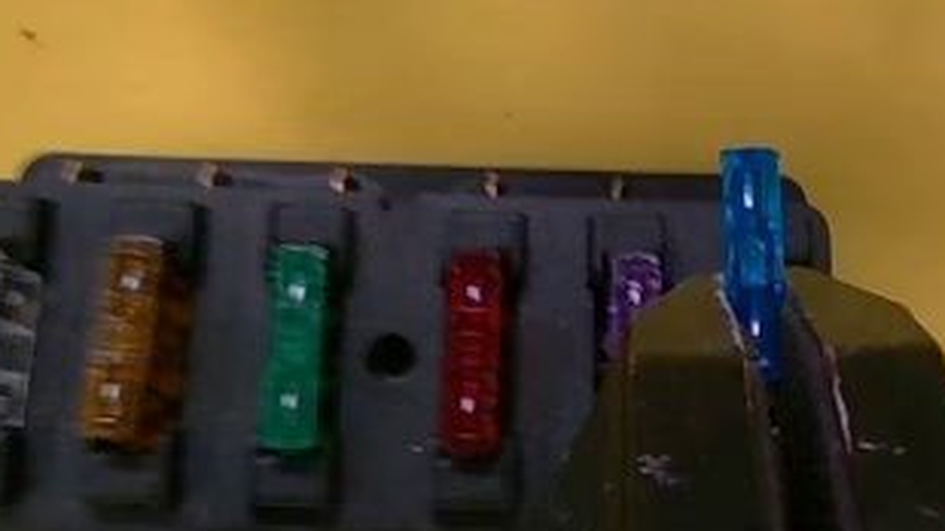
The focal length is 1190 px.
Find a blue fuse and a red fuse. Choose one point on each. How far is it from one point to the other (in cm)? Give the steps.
Blue fuse: at (751, 172), depth ≈ 10.4 cm
Red fuse: at (474, 288), depth ≈ 12.1 cm
Difference across the image ≈ 2.9 cm
Depth difference = 12.1 - 10.4 = 1.7 cm
Distance = sqrt(difference across the image^2 + depth difference^2) = sqrt(2.9^2 + 1.7^2) = 3.4 cm
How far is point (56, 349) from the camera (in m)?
0.12
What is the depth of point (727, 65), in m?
0.16
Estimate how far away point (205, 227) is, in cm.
12.2
